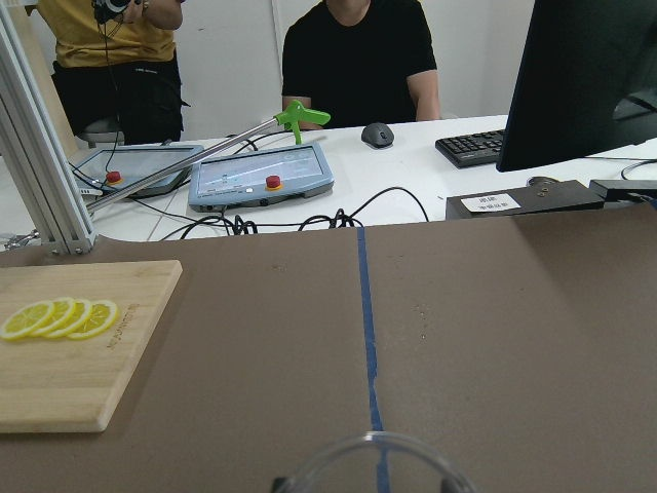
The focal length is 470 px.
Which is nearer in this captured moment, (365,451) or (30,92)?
(365,451)

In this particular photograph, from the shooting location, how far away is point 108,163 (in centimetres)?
113.3

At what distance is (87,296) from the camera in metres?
0.55

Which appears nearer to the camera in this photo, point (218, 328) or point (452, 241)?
point (218, 328)

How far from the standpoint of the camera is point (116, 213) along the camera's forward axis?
98.3 centimetres

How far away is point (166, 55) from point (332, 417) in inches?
61.24

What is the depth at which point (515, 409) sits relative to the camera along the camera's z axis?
0.40 meters

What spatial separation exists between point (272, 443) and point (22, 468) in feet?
0.68

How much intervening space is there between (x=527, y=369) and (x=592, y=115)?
1.429 ft

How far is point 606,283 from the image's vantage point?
525 mm

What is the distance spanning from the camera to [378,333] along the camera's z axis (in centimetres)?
49.0

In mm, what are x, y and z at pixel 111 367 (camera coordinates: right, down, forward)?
(-209, 117, 454)

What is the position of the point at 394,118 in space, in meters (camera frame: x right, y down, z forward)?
(0.206, -0.400, 1.503)

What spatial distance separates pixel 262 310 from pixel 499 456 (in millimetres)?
281

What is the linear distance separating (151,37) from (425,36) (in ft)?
2.90

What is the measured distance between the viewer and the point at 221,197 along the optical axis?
0.94 m

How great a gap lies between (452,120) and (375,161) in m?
0.32

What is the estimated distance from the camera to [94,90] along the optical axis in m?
1.58

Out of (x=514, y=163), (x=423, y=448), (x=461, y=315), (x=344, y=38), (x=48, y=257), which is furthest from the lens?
(x=344, y=38)

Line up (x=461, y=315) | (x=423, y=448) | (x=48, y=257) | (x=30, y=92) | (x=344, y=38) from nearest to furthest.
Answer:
(x=423, y=448), (x=461, y=315), (x=30, y=92), (x=48, y=257), (x=344, y=38)

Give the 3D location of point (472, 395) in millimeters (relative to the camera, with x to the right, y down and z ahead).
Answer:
(126, 133, 417)

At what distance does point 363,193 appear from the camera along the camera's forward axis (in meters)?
0.97

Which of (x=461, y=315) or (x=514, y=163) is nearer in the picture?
(x=461, y=315)
